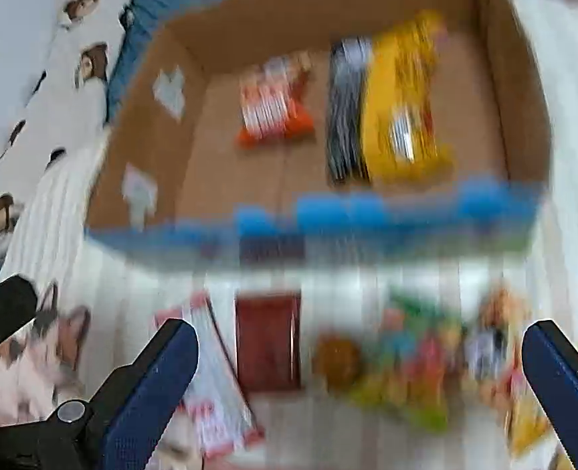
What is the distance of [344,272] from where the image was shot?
30.0cm

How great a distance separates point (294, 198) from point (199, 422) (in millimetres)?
203

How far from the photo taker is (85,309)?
0.386 metres

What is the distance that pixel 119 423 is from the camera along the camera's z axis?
0.232 ft

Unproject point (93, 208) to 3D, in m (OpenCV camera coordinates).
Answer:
(-0.164, -0.019, 0.318)

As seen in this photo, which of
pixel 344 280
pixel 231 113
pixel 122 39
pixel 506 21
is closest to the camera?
pixel 506 21

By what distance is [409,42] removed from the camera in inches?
12.17

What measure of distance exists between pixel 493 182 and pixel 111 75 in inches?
46.67

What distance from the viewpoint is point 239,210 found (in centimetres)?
36.6

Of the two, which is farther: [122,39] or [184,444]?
[122,39]

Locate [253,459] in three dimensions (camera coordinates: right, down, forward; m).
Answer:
(-0.033, 0.171, 0.284)

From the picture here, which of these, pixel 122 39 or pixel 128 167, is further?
pixel 122 39

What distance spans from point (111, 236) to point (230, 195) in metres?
0.125

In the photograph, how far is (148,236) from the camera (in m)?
0.267

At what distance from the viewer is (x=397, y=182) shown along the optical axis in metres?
0.299

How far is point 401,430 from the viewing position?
253 mm

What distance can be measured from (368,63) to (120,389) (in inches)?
12.58

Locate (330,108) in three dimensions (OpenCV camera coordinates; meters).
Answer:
(0.033, -0.105, 0.333)

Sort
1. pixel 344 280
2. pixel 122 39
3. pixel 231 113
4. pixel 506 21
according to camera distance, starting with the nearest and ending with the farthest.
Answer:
pixel 506 21, pixel 344 280, pixel 231 113, pixel 122 39

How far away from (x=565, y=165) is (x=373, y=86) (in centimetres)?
16.3

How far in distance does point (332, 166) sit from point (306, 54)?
149 mm

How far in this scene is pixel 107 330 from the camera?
0.369 meters
